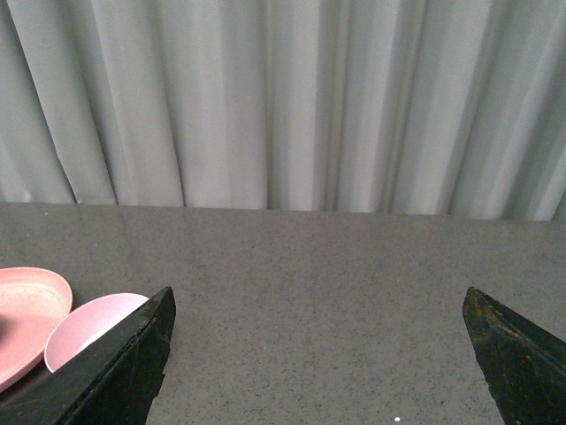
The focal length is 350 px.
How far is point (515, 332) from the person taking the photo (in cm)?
7.9

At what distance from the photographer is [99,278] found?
54.2cm

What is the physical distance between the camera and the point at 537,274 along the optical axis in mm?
553

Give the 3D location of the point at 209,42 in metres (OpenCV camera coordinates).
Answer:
(-0.119, -0.279, 0.562)

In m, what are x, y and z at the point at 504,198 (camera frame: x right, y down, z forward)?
(0.445, -0.036, 0.704)

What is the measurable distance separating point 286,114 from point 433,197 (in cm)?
34.3

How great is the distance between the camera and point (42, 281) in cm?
50.5

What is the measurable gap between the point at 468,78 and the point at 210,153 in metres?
0.471

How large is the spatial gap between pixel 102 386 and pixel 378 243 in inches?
23.29

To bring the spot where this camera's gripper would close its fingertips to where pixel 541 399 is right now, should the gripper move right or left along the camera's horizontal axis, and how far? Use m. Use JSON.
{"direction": "right", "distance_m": 0.046}

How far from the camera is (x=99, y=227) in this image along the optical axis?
0.660m

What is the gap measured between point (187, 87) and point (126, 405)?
2.014ft

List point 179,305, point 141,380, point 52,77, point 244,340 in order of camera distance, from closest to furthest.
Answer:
1. point 141,380
2. point 244,340
3. point 179,305
4. point 52,77

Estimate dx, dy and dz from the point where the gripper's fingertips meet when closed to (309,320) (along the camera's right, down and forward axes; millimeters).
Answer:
(26, 115, 365)

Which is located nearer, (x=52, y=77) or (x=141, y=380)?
(x=141, y=380)

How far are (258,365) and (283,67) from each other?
474 mm

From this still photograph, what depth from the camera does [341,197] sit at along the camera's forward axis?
0.754 m

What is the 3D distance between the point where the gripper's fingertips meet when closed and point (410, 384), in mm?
356

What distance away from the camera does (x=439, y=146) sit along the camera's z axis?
2.162ft

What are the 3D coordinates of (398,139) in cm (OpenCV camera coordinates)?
(22.5, -15.2, 68.9)

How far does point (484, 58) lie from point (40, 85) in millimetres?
747

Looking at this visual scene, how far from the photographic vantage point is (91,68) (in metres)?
0.605

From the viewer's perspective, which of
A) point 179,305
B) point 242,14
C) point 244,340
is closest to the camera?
point 244,340

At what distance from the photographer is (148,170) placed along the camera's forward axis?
679 mm

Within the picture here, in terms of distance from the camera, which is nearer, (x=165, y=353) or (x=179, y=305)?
(x=165, y=353)

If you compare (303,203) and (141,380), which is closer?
(141,380)

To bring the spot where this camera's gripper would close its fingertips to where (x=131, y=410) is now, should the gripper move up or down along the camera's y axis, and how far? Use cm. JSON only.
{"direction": "down", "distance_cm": 2.0}
